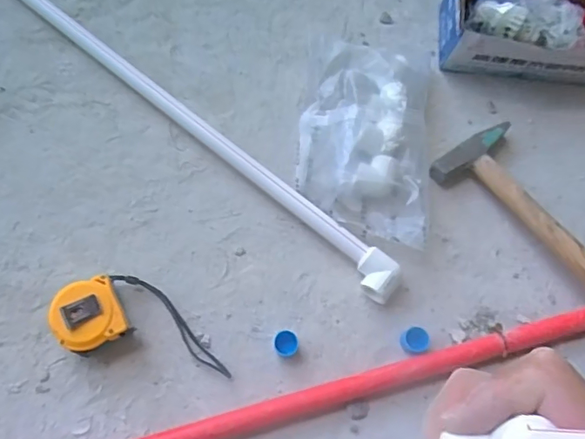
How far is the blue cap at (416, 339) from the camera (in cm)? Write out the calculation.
Edge pixels: (400, 340), (430, 340)
Actual span ~ 2.9 cm
Span in the image = 430 - 400 = 30 px
Focal length ~ 500 px
Distance from the camera = focal length * actual span / span in the image = 500 * 2.9 / 30 = 48.3 cm
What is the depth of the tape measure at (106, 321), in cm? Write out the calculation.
Edge pixels: (55, 337), (224, 365)
Actual span ~ 16.1 cm
Span in the image = sqrt((224 - 55)**2 + (365 - 337)**2) = 171 px
Distance from the camera = focal length * actual span / span in the image = 500 * 16.1 / 171 = 47.1 cm
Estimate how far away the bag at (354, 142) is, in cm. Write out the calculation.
Edge pixels: (371, 46), (359, 234)
Actual span ~ 20.1 cm
Span in the image = sqrt((371 - 359)**2 + (234 - 46)**2) = 188 px
Distance from the camera = focal length * actual span / span in the image = 500 * 20.1 / 188 = 53.5 cm
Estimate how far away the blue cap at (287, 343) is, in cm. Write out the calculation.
Edge pixels: (285, 329), (285, 358)
Actual span ~ 2.7 cm
Span in the image = 358 - 329 = 29 px
Distance from the camera = focal length * actual span / span in the image = 500 * 2.7 / 29 = 46.6 cm
